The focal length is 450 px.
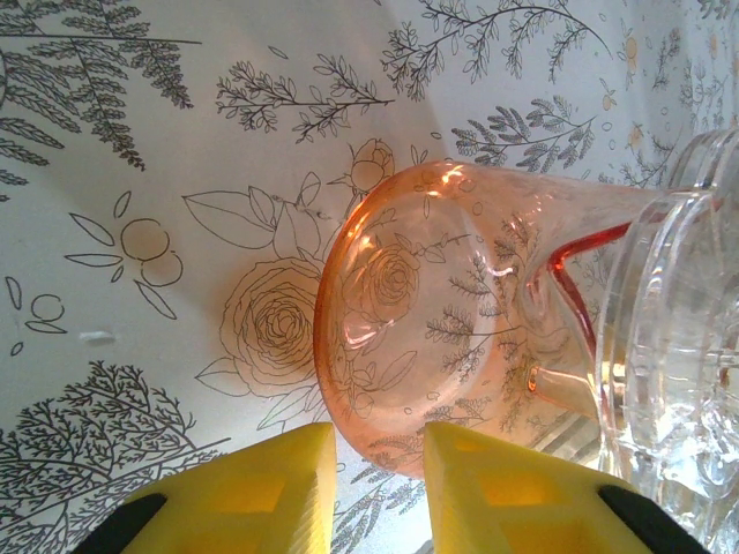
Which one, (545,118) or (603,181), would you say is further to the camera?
(603,181)

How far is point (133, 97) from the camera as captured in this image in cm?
10.2

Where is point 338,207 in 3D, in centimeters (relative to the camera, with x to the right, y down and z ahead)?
(-1.1, -2.2, 14.0)

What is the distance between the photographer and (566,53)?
0.691 ft

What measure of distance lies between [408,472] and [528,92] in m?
0.165

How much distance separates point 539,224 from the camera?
0.474ft

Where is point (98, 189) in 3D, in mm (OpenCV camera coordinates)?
(-62, -20, 100)

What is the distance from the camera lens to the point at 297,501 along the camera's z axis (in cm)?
6.2

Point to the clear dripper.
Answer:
[676,346]

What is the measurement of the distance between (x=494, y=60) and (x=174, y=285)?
0.488ft

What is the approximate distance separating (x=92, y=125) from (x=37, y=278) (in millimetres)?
35

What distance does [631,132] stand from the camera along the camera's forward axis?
259 mm

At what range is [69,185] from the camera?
9.7 centimetres

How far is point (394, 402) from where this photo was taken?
0.161 m

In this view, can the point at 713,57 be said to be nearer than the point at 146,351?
No

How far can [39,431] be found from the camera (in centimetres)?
9.7

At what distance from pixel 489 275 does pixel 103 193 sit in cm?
14.1
